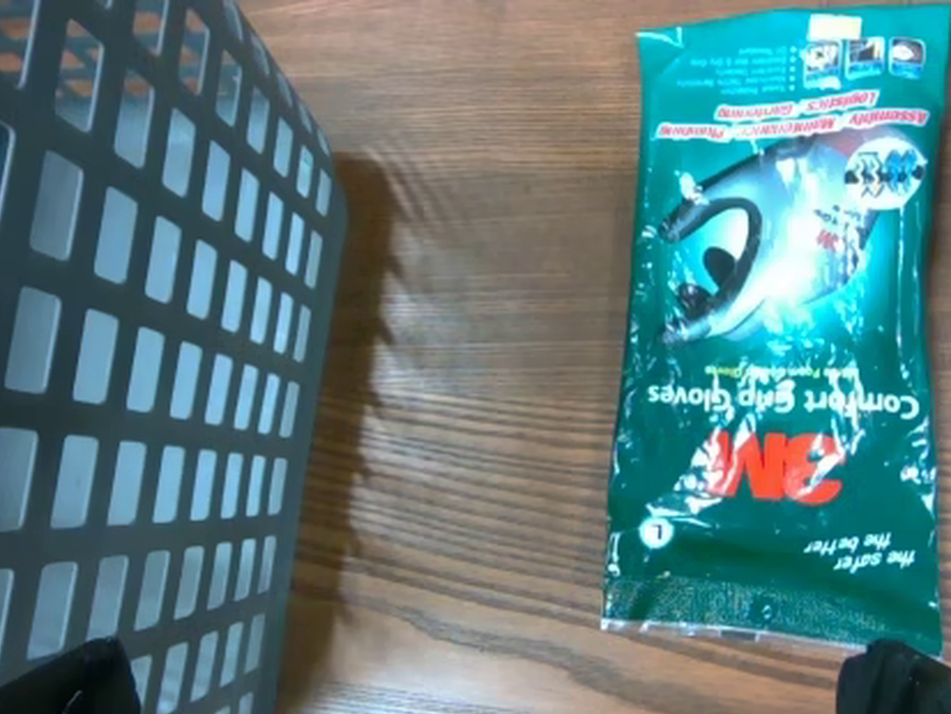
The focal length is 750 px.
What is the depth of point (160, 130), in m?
0.234
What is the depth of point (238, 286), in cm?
29.3
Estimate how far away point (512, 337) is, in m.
0.385
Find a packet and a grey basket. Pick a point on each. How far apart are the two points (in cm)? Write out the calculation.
Packet: pixel (777, 457), depth ≈ 33.1 cm
Grey basket: pixel (44, 312), depth ≈ 19.4 cm
Gap across the image ≈ 24.6 cm
Depth gap = 33.1 - 19.4 = 13.7 cm
Straight-line distance = √(gap across the image² + depth gap²) = √(24.6² + 13.7²) = 28.2 cm
